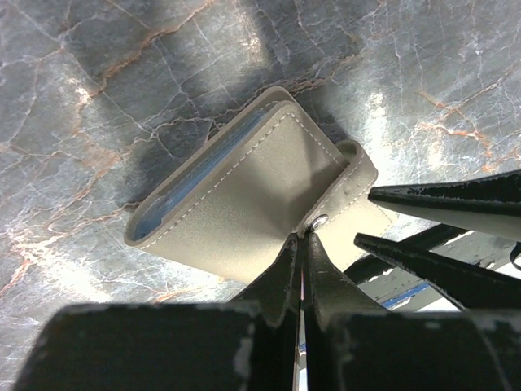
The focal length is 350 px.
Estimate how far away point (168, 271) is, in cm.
16.1
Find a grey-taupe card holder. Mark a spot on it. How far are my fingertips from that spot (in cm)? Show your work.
Where the fingertips would meet: pixel (302, 240), depth ≈ 14.9 cm
Grey-taupe card holder: pixel (269, 177), depth ≈ 12.0 cm
Forward = object depth - fingertip depth = 12.0 - 14.9 = -2.9 cm
Right of the fingertips ≈ -1.1 cm
Down from the fingertips ≈ -2.5 cm
Distance = √(forward² + right² + down²) = √((-2.9)² + (-1.1)² + (-2.5)²) = 4.0 cm
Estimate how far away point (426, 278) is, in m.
0.104
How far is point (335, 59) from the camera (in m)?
0.121
